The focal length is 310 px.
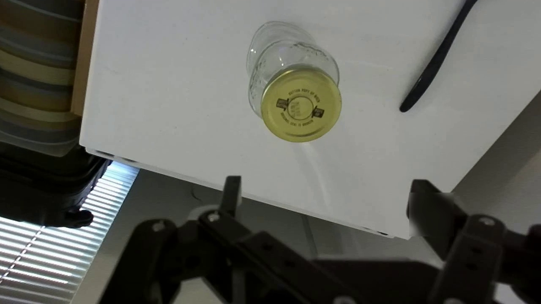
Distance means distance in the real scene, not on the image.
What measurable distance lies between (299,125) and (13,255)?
821mm

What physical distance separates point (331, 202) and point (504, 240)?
0.434 m

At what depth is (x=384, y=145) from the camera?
1.582ft

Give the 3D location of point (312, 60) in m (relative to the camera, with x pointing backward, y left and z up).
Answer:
(-0.257, -0.034, 0.077)

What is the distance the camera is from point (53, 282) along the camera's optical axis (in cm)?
71.2

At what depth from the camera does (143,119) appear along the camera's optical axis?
43.6 centimetres

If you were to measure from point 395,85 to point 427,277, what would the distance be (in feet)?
1.276

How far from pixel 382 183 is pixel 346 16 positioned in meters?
0.278

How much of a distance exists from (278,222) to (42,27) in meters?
0.875

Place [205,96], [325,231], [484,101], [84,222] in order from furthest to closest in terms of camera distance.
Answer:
[325,231], [84,222], [484,101], [205,96]

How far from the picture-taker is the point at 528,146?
25.84 inches

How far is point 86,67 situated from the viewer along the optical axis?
417 mm

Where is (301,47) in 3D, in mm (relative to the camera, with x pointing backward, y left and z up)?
(-269, -26, 93)

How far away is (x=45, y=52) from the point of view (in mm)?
424

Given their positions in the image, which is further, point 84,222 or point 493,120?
point 84,222

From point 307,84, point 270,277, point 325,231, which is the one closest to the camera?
point 270,277

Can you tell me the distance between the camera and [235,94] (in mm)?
424

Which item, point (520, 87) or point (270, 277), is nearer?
point (270, 277)

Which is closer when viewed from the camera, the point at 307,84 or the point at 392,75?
the point at 307,84

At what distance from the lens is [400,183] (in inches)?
20.71

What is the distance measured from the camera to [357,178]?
51.2cm

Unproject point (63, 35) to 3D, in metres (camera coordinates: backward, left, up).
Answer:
(-0.420, 0.281, 0.160)

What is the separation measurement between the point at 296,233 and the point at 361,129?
0.712 m
